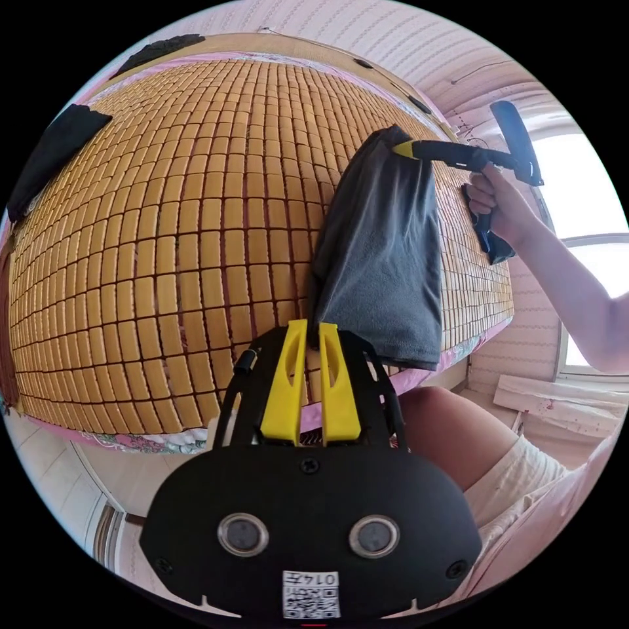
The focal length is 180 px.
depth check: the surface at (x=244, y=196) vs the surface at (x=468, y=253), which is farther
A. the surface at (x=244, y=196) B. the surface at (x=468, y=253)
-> B.
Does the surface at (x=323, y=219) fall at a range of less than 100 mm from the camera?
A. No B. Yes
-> A.
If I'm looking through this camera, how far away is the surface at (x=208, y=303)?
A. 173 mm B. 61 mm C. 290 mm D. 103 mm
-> A.
